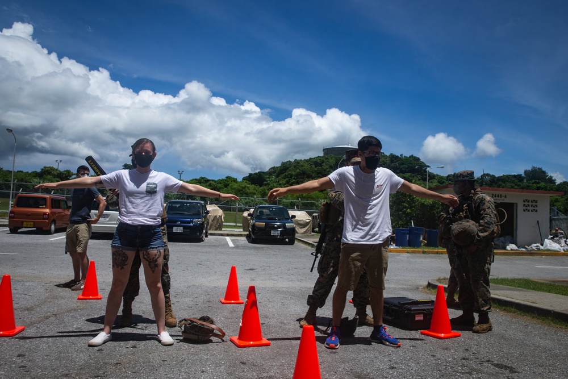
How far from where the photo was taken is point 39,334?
4.18m

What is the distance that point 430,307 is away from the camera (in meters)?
5.04

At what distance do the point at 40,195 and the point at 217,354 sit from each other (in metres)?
15.6

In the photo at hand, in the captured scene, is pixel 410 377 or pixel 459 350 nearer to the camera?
pixel 410 377

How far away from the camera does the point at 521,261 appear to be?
15.1 m

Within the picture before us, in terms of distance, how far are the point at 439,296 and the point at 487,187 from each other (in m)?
16.7

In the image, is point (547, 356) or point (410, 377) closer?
point (410, 377)

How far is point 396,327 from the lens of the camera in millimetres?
5113

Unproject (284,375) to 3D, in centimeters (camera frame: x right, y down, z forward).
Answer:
(1, 150, 338)

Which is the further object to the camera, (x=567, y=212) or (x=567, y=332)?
(x=567, y=212)

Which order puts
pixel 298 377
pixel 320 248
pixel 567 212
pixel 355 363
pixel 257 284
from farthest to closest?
1. pixel 567 212
2. pixel 257 284
3. pixel 320 248
4. pixel 355 363
5. pixel 298 377

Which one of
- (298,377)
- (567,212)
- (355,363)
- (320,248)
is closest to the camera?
(298,377)

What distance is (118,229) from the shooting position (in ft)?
13.2

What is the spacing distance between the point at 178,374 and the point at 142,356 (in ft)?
1.84

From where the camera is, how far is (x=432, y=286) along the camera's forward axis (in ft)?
26.2

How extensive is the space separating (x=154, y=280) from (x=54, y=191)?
2639cm

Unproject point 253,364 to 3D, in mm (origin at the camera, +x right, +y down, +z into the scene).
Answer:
(-260, 1498, 3607)

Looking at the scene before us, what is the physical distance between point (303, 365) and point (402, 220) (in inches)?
715

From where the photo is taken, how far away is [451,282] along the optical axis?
20.9 ft

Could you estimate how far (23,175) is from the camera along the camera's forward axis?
5416cm

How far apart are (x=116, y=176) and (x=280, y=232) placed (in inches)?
510

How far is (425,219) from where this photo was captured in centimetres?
2012

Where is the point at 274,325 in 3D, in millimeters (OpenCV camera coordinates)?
(-110, 1591, 4938)
